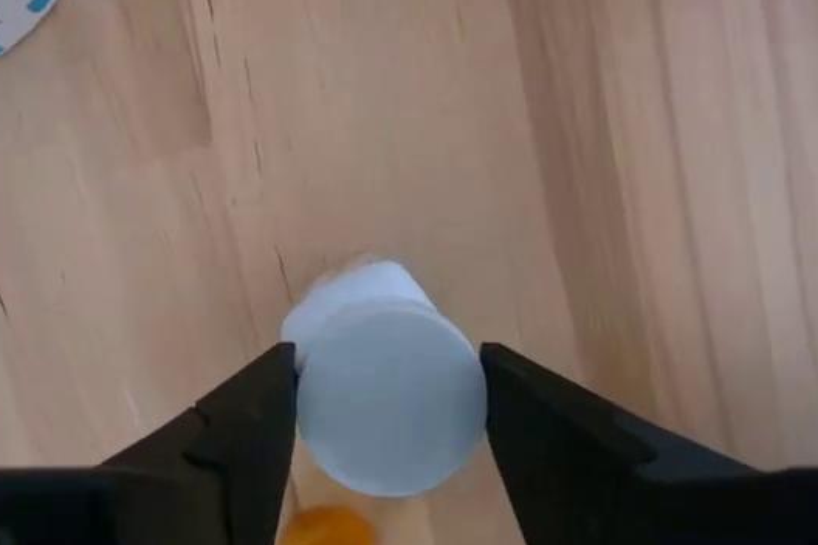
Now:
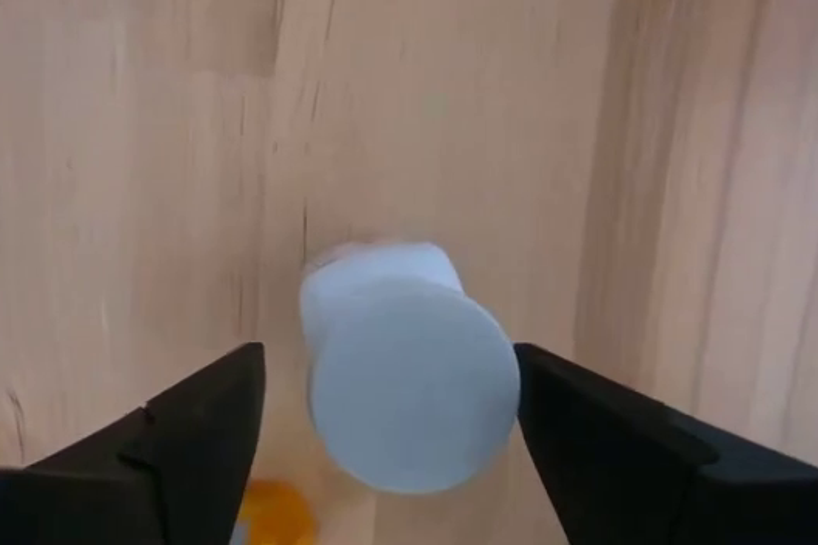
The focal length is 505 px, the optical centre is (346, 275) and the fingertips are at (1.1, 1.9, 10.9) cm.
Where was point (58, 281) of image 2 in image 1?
[80, 376]
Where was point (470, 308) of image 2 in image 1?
[428, 317]
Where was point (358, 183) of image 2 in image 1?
[319, 215]
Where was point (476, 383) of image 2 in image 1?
[440, 387]
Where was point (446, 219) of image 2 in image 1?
[411, 228]
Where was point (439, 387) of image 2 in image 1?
[408, 400]
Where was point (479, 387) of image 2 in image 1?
[444, 390]
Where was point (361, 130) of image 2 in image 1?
[307, 167]
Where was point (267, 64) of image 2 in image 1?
[204, 134]
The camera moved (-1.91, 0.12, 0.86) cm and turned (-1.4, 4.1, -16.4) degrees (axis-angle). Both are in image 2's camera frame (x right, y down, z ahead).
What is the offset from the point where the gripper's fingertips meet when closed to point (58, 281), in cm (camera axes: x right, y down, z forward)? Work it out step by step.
In image 1: (80, 376)
Lens distortion: small
Without the rotation = (80, 376) rotated by (1.4, -4.1, 16.4) degrees = (16, 280)
Shift in x = 16 - 58 = -42 px
Pixels from centre = 16 - 346 = -330 px
Depth = (focal length * move right - pixels from centre * move ahead) / shift = (505 * (-1.91) - (-330) * 0.86) / (-42) = (-964.55 - (-283.8)) / (-42) = -680.75 / (-42) = 16.2 cm
Right of the camera = (x - centre x) * depth / focal length = (58 - 346) * 16.2 / 505 = -9.2 cm
Down from the camera = (y - centre y) * depth / focal length = (281 - 275) * 16.2 / 505 = 0.2 cm
Offset = (right, down, depth) - fingertips = (-9.2, 0.2, 16.2) - (1.1, 1.9, 10.9) = (-10.3, -1.7, 5.3) cm
Would the fingertips close on that exact spot? no
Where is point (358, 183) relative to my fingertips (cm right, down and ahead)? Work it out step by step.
In image 1: (319, 215)
Lens distortion: small
Without the rotation = (319, 215) rotated by (1.4, -4.1, 16.4) degrees = (303, 192)
Shift in x = 303 - 358 = -55 px
Pixels from centre = 303 - 346 = -43 px
Depth = (focal length * move right - pixels from centre * move ahead) / shift = (505 * (-1.91) - (-43) * 0.86) / (-55) = (-964.55 - (-36.98)) / (-55) = -927.57 / (-55) = 16.9 cm
Right of the camera = (x - centre x) * depth / focal length = (358 - 346) * 16.9 / 505 = 0.4 cm
Down from the camera = (y - centre y) * depth / focal length = (183 - 275) * 16.9 / 505 = -3.1 cm
Offset = (right, down, depth) - fingertips = (0.4, -3.1, 16.9) - (1.1, 1.9, 10.9) = (-0.7, -5.0, 6.0) cm
Would the fingertips close on that exact spot? no
